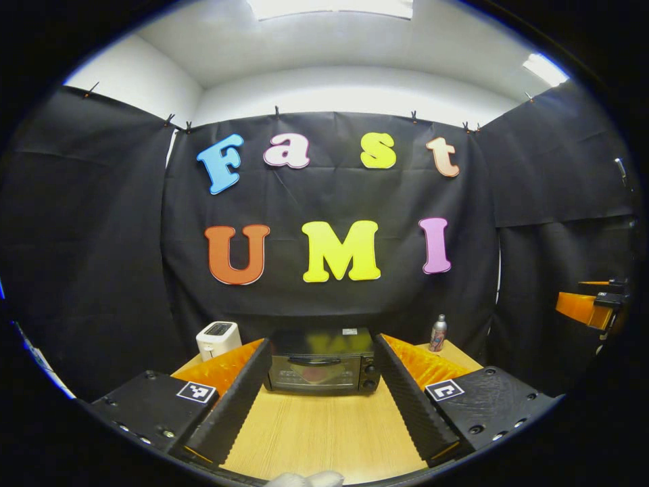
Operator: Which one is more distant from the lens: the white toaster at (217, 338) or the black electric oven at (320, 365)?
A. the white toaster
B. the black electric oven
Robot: A.
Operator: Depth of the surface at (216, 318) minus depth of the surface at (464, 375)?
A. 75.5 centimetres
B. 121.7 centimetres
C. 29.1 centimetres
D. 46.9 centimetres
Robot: A.
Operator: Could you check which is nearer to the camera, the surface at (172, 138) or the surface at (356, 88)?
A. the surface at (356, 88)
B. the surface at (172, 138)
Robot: B.
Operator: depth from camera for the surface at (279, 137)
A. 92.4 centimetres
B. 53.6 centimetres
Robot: A.
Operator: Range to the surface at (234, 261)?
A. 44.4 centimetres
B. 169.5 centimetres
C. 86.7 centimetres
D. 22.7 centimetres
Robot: C.
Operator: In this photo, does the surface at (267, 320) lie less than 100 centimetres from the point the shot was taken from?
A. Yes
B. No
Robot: A.
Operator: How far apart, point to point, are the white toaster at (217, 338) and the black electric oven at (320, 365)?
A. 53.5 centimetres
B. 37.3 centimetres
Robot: B.
